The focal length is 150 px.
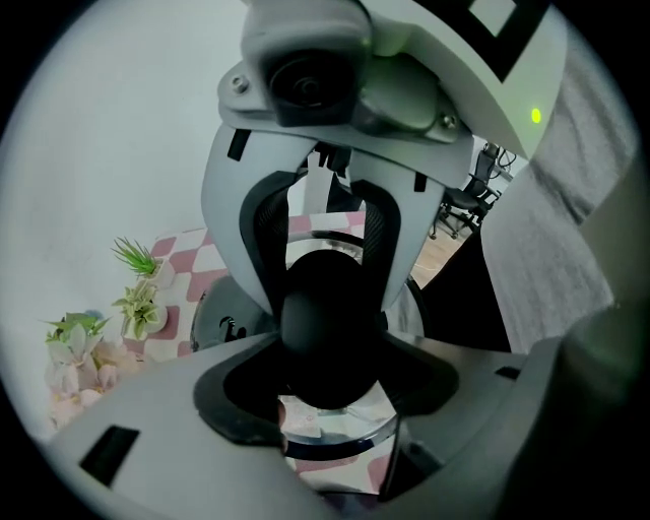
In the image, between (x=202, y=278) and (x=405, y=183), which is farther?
(x=202, y=278)

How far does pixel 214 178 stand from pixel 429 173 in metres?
0.107

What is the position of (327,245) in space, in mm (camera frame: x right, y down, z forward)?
(2, -14, 180)

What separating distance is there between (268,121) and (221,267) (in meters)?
0.287

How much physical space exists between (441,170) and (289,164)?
7.4cm

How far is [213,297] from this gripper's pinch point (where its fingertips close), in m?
0.107

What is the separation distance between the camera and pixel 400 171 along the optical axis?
0.210ft

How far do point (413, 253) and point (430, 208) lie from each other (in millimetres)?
30

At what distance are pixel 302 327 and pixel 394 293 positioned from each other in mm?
69

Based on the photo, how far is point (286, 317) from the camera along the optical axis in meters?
0.085

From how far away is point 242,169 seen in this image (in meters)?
0.060

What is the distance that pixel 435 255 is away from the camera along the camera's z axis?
1.343 metres

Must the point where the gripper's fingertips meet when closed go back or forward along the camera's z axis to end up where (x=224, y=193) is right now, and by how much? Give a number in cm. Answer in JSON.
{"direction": "back", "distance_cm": 4.5}

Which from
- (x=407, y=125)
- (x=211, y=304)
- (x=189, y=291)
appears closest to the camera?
(x=407, y=125)

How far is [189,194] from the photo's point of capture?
11.90 inches

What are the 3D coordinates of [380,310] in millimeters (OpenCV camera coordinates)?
(36, 35, 96)

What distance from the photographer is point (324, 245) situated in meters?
0.180

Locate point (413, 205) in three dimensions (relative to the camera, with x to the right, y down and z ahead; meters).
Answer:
(0.047, -0.028, 0.073)

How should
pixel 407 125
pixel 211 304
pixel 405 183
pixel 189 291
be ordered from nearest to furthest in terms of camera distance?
pixel 407 125
pixel 405 183
pixel 211 304
pixel 189 291

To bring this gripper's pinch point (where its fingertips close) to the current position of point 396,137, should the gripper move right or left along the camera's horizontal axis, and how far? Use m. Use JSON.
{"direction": "right", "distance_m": 0.022}

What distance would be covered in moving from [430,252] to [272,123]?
1681mm

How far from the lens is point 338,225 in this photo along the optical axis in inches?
13.64

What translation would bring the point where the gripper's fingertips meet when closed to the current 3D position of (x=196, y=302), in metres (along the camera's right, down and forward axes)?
(-0.235, 0.025, 0.105)

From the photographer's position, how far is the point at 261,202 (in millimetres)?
72

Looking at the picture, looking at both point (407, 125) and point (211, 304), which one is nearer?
point (407, 125)

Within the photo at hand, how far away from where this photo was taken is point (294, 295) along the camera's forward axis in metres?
0.092

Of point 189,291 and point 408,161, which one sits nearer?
point 408,161
